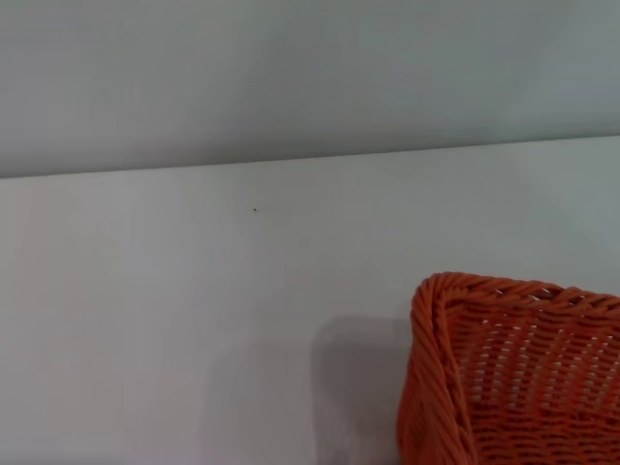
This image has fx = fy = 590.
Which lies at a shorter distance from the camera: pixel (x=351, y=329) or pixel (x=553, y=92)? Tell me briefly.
Pixel (x=351, y=329) is closest.
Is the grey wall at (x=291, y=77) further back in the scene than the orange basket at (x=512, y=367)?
Yes
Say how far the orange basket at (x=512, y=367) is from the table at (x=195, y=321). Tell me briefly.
Best guess: 18.6 centimetres.
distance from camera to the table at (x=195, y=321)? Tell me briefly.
About 35.5 centimetres.
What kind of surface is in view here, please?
A plain white, flat surface.
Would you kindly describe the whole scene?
A woven orange-red basket sits in the lower right, partly cut off by the edge of the photo. Around it is a plain, pale surface with soft shadows, meeting a light grey wall-like surface behind. The part of the basket's inside that can be seen looks empty.
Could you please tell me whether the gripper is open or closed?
The gripper isn't visible.
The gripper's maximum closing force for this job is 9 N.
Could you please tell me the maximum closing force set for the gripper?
9 N
